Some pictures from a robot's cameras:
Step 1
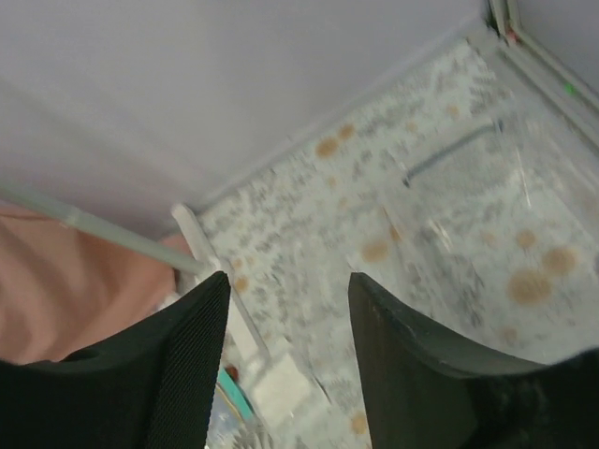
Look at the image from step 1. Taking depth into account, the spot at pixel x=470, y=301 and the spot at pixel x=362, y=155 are 26.4 cm apart.
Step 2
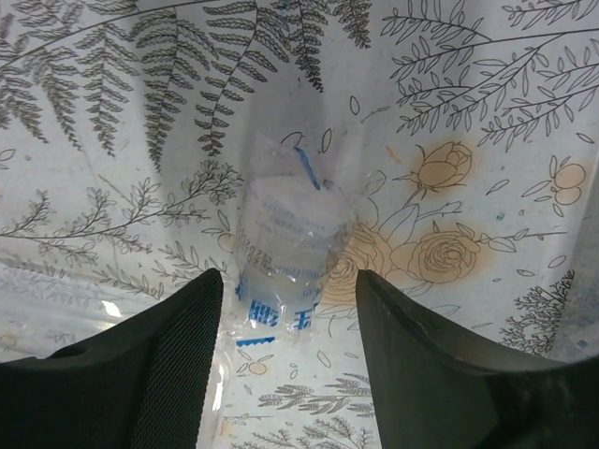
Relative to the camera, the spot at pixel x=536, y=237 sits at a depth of 15.8 cm.
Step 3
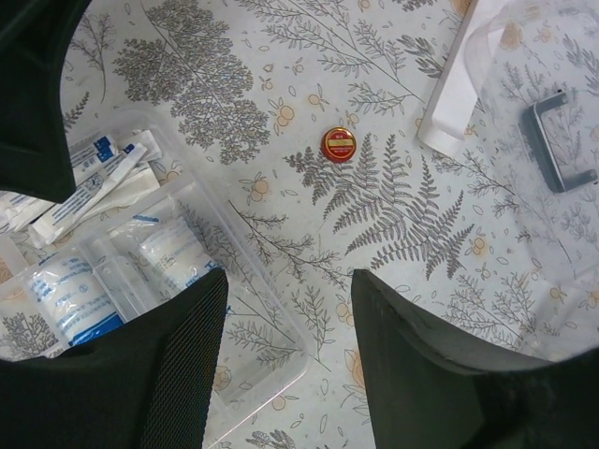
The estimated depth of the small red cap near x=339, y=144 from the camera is 30.0 cm.
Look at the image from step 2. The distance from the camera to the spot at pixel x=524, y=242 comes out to 16.0 cm.
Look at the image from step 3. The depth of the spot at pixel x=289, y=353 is 27.9 cm.
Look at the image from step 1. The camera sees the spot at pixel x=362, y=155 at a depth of 60.7 cm.
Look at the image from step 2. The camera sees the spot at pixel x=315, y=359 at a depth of 20.0 cm.
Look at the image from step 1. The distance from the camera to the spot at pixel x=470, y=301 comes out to 44.6 cm.
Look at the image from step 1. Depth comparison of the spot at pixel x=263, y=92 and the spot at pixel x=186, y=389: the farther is the spot at pixel x=263, y=92.
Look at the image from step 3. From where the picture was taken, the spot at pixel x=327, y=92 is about 31.1 cm away.
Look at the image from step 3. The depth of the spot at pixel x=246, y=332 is 27.4 cm.
